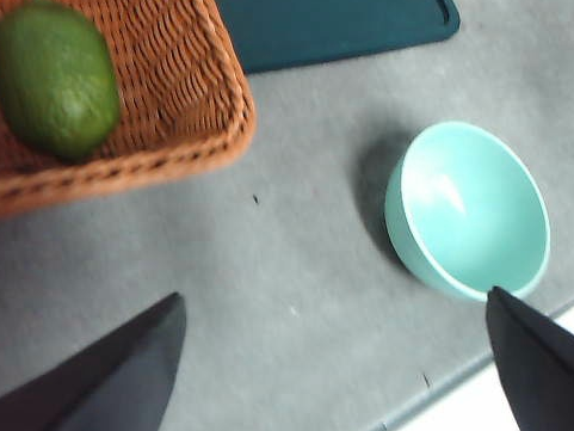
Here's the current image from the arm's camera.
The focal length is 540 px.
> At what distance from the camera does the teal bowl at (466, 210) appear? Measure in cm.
41 centimeters
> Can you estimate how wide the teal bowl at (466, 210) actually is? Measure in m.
0.12 meters
